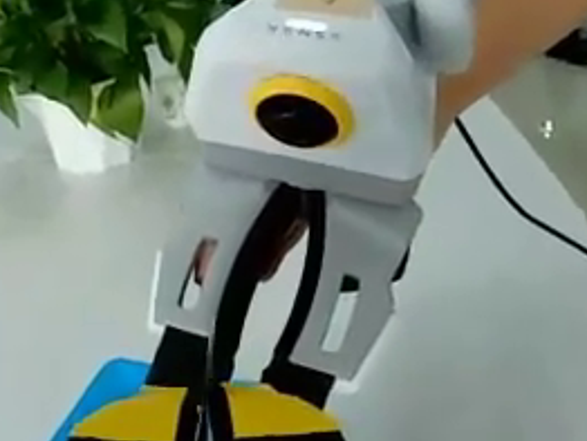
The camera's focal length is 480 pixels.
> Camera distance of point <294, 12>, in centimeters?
The range from the camera to point <294, 12> is 11.0 centimeters.
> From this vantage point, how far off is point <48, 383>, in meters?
Seen from the camera, point <48, 383> lies at a depth of 0.285 meters.
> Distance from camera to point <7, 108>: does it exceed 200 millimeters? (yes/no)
Yes
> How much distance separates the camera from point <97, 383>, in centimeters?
From the viewpoint of this photo, point <97, 383> is 22.7 centimeters away.
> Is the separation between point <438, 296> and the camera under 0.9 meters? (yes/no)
Yes
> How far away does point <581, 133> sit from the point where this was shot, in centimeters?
From where the picture was taken, point <581, 133> is about 297.7 centimeters away.
